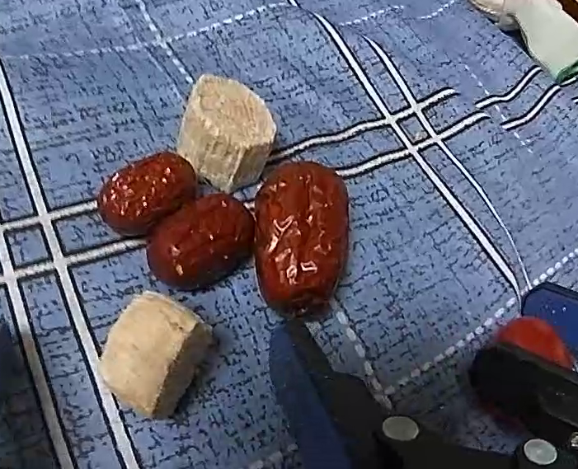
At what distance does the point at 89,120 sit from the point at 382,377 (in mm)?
122

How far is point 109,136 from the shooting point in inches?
6.08

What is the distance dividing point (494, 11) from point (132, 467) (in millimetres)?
323

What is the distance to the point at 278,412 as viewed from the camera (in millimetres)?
126

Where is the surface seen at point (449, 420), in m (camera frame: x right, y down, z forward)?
(0.050, 0.054, 0.138)

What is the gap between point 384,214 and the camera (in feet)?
0.571

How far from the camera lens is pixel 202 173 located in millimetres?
155

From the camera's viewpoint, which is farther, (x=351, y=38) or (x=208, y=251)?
(x=351, y=38)

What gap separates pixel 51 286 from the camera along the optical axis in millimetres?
123

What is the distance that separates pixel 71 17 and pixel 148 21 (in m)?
0.033

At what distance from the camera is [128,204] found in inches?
5.15

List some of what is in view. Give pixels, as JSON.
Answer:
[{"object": "tomato", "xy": [537, 341]}]

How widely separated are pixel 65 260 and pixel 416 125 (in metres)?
0.148

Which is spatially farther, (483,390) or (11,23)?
(11,23)

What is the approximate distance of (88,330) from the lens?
12.1 centimetres

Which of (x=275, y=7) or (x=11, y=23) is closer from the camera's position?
(x=11, y=23)

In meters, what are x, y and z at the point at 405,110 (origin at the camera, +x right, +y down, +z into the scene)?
(0.051, -0.050, 0.207)

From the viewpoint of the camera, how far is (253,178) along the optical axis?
0.163 metres
